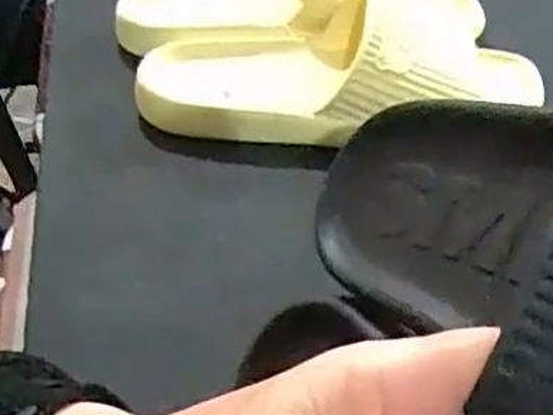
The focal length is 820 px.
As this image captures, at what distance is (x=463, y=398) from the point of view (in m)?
0.197

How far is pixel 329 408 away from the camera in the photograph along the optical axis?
0.194m

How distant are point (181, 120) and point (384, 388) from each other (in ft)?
1.170

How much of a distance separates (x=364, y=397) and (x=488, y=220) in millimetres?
110

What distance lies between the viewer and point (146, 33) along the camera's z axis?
1.950 feet

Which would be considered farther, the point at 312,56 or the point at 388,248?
the point at 312,56

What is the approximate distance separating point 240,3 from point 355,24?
13.1 cm

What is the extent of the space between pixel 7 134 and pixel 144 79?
2.326ft

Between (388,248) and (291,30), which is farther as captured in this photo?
(291,30)

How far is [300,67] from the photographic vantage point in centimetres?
56.1

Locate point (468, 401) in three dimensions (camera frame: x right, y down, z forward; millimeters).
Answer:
(47, 48, 196)

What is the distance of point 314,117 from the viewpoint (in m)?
0.502

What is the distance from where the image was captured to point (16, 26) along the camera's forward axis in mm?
1001

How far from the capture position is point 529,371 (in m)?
0.188

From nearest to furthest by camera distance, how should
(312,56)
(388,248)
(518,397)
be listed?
(518,397) < (388,248) < (312,56)

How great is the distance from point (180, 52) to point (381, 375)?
39.9 cm

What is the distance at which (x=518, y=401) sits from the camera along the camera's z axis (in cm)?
18.9

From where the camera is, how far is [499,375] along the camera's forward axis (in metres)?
0.192

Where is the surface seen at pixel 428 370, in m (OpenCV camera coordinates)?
(0.038, 0.040, 0.197)

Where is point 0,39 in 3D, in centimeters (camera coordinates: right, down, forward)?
(-33.4, -20.5, 105.6)

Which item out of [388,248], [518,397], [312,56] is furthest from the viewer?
[312,56]

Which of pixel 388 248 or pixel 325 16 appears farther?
pixel 325 16

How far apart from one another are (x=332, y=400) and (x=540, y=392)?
5.0cm
